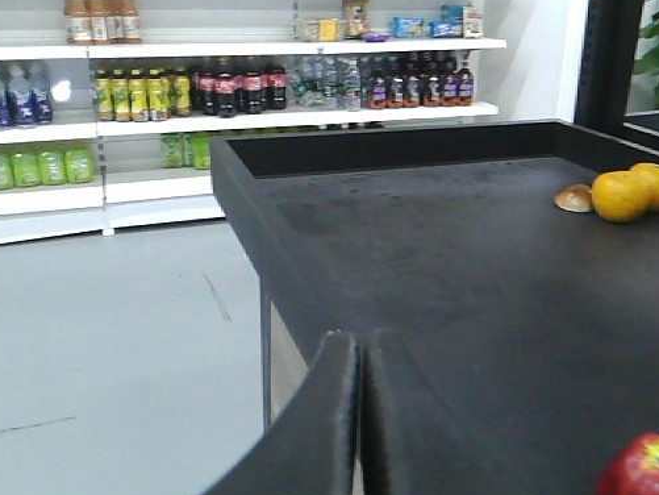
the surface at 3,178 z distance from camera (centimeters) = 264
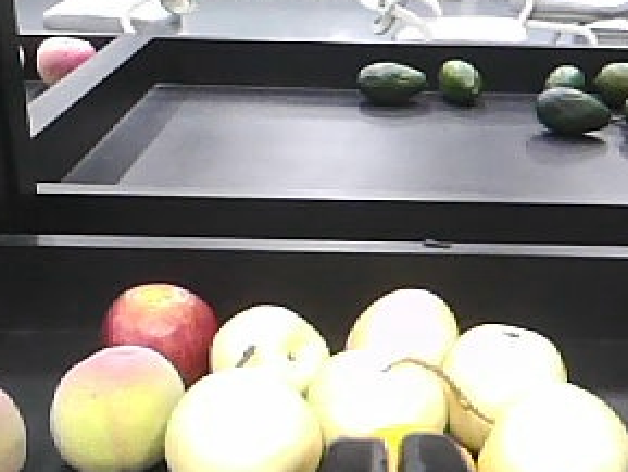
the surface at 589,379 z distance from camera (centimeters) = 76
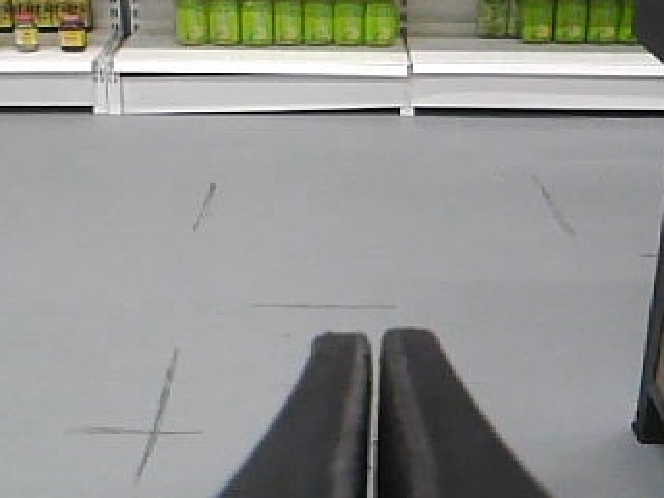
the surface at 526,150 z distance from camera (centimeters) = 282
